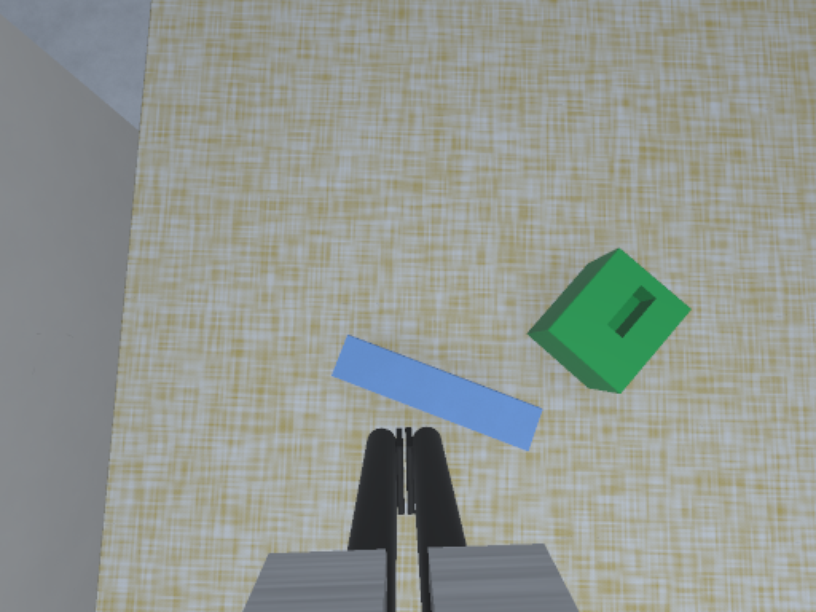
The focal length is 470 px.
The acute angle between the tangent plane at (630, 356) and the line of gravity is 90°.
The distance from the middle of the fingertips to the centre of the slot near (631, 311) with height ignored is 15.1cm.
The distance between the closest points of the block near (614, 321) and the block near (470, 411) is 4.3cm.
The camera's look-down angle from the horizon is 84°.
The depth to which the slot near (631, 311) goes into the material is 2.0cm.
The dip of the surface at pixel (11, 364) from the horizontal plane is 90°.
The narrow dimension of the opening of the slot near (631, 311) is 1.2cm.
